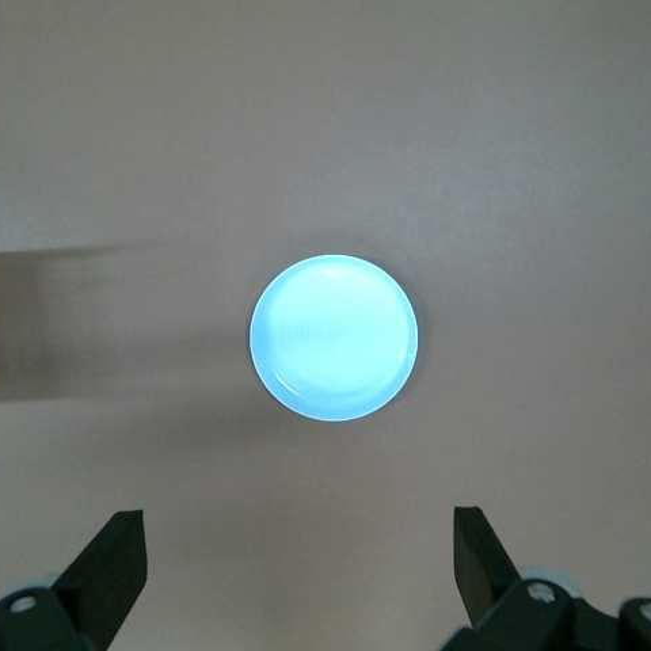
Q: Say how far the tool tip is from the plate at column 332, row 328. No need to be exact.
A: About 17 inches straight-line.
